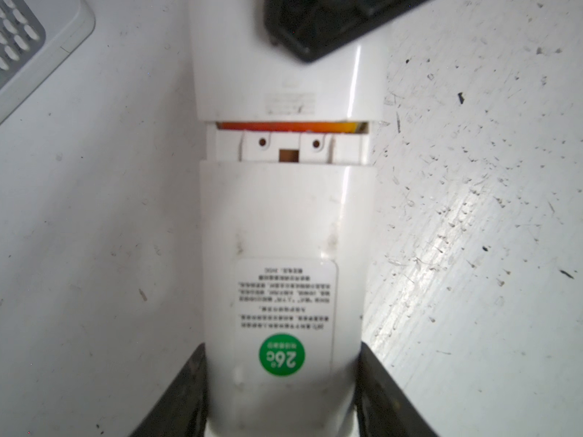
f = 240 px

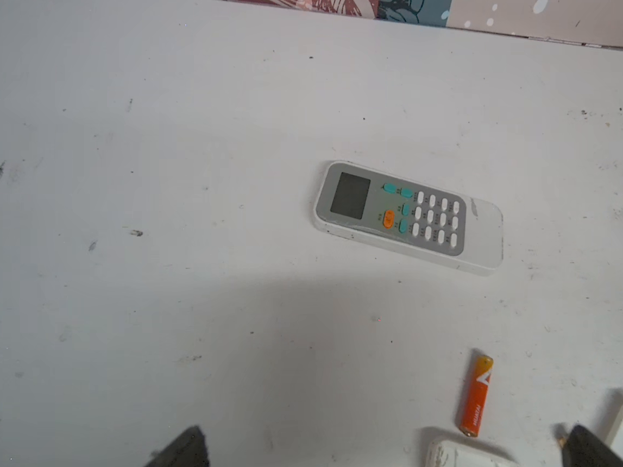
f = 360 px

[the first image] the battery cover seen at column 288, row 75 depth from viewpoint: 0.066 m
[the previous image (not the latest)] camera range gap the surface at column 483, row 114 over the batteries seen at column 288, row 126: 0.074 m
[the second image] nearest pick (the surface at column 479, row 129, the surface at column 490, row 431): the surface at column 490, row 431
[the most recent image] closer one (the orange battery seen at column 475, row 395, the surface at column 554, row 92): the orange battery seen at column 475, row 395
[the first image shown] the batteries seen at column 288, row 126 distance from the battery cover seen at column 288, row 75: 0.012 m
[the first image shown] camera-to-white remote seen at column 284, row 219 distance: 0.072 m
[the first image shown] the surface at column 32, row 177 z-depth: 0.162 m
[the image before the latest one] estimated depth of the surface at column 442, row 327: 0.146 m
